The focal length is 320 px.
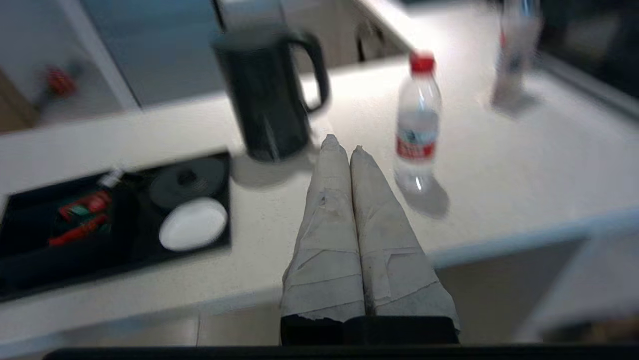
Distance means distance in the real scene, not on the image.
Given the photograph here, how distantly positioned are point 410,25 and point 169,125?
2.717ft

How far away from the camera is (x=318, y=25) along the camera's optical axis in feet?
5.971

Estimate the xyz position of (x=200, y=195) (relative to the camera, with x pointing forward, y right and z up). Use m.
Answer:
(0.556, -0.216, -0.024)

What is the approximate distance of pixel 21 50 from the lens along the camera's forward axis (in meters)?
2.397

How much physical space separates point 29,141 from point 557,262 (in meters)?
1.227

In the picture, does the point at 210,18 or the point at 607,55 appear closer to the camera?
the point at 607,55

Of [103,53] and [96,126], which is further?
[103,53]

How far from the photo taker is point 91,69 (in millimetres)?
2995

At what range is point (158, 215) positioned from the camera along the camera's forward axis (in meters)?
0.551

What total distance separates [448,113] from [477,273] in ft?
1.555

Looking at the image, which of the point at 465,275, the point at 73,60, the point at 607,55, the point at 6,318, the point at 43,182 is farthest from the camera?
the point at 73,60

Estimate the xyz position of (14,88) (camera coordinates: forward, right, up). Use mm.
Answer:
(2169, -2133, 633)

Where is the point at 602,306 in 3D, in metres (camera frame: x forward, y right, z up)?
(0.760, 0.653, -0.296)

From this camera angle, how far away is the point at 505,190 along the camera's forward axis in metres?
0.514

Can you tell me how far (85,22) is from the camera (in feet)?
4.972

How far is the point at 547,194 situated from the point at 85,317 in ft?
2.282

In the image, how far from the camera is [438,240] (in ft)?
1.518

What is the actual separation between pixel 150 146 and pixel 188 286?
0.414m

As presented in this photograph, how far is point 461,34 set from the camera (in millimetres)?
980

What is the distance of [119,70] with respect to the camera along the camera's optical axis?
1684 mm

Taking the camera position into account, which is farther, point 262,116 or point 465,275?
point 465,275

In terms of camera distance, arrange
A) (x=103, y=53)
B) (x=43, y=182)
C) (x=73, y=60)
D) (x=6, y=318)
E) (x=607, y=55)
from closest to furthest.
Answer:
(x=6, y=318) < (x=43, y=182) < (x=607, y=55) < (x=103, y=53) < (x=73, y=60)

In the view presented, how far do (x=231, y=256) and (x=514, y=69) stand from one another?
0.651 meters
